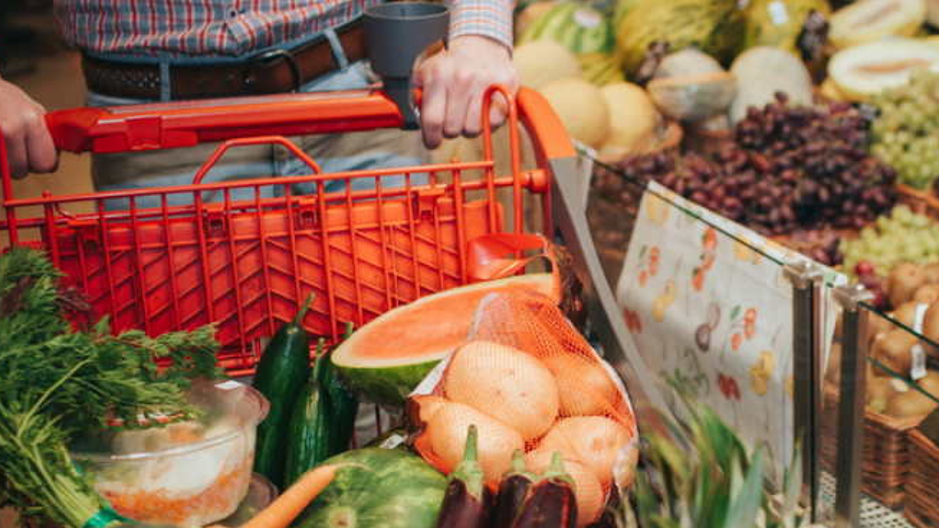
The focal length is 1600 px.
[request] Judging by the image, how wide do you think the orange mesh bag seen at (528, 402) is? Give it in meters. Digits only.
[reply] 0.15
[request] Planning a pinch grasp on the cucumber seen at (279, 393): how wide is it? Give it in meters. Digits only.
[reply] 0.04
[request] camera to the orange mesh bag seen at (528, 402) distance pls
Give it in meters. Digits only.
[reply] 1.32
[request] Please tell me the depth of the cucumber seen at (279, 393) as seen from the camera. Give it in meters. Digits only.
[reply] 1.39
